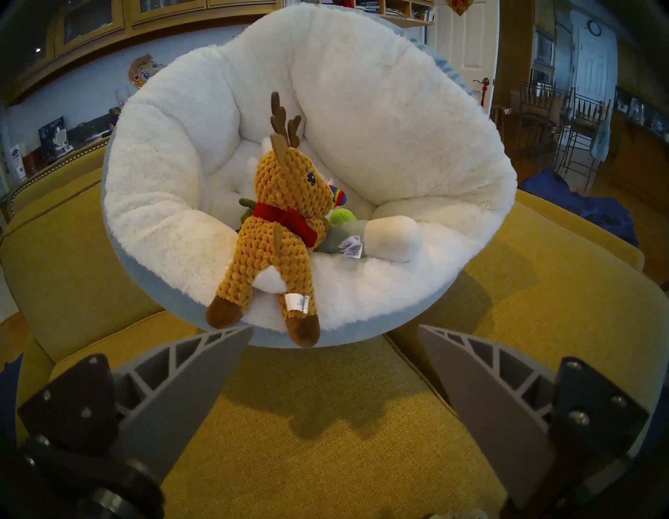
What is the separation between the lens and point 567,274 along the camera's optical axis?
40.0 cm

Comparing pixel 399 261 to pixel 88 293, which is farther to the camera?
pixel 88 293

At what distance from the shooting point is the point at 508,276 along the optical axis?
0.40m

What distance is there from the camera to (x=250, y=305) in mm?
210

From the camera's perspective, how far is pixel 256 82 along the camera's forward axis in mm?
325

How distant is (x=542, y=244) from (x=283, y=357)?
21.14 inches

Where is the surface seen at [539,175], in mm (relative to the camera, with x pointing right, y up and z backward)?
(2067, 855, -2267)

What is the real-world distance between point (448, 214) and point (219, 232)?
281 mm

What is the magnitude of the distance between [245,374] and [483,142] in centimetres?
41.0

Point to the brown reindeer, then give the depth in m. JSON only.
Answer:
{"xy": [278, 224], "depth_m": 0.200}

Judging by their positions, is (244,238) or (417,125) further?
(417,125)

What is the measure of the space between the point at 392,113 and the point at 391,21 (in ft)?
7.31

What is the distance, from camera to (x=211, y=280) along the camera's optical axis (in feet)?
0.68

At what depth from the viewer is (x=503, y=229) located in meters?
0.51

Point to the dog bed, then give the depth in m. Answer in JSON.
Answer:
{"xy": [398, 108], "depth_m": 0.287}

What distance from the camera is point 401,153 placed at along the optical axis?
0.32m

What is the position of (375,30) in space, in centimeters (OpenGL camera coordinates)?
(4.8, 27.1, -25.8)

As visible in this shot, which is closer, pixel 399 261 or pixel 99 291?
pixel 399 261

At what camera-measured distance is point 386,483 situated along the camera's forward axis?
20.9 centimetres
